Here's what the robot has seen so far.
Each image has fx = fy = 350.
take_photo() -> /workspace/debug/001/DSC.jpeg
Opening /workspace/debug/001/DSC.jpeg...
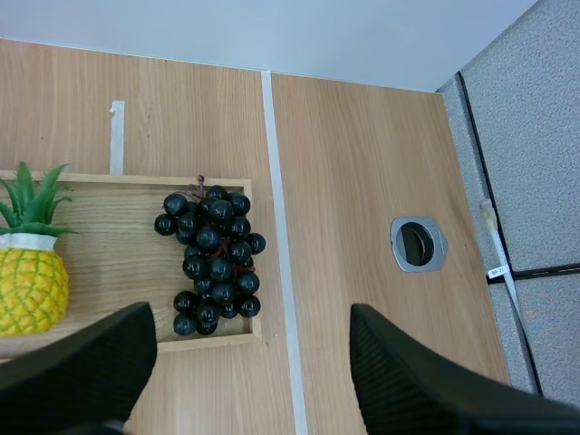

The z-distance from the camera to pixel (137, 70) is 38.4 centimeters.
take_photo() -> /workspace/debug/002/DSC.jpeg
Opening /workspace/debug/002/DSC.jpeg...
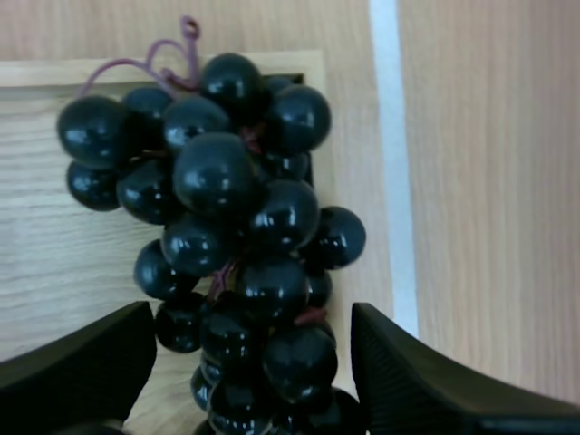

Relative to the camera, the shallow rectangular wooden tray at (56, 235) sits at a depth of 13.6 centimeters.
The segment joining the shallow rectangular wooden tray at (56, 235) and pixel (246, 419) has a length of 10.2 centimeters.
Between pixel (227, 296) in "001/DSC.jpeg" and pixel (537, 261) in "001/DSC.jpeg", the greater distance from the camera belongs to pixel (537, 261) in "001/DSC.jpeg".
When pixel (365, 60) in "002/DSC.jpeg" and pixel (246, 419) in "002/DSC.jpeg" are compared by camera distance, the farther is pixel (365, 60) in "002/DSC.jpeg".
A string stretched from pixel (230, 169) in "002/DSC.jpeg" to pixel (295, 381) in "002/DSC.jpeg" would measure 5.5 centimeters.
